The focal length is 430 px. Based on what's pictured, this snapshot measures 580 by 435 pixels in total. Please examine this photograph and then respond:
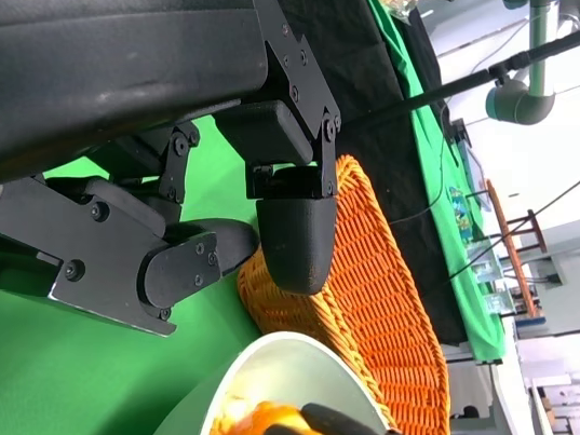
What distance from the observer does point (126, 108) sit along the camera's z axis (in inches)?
2.36

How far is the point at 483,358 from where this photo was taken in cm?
105.5

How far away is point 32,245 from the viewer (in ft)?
0.23

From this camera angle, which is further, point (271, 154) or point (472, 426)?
point (472, 426)

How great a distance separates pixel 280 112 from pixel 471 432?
4.775 ft

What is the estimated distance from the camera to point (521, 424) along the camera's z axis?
4.142 feet

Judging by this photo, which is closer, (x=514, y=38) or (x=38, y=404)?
(x=38, y=404)

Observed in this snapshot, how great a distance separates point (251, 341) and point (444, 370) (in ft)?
0.86

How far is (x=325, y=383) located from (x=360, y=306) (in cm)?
20.7

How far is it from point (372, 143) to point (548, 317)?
0.93 metres

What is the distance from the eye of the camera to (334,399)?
269mm

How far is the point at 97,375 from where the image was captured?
21.1 centimetres

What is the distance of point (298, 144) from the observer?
119mm

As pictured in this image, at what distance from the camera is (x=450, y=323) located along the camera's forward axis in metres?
1.04

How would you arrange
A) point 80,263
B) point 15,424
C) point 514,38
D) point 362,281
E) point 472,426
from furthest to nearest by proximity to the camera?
point 514,38
point 472,426
point 362,281
point 15,424
point 80,263

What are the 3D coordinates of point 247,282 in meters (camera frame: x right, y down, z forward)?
(-0.033, 0.050, 0.330)

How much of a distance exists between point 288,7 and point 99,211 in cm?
83.6

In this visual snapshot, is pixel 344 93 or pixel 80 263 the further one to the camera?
pixel 344 93

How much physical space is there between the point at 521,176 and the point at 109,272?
2.38 m

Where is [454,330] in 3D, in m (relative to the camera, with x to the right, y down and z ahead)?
(0.397, 0.274, 1.044)

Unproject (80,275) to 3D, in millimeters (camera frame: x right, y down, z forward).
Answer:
(-40, 11, 80)

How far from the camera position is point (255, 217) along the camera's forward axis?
0.39 metres

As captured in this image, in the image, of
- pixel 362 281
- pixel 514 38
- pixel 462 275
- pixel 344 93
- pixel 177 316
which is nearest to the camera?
pixel 177 316
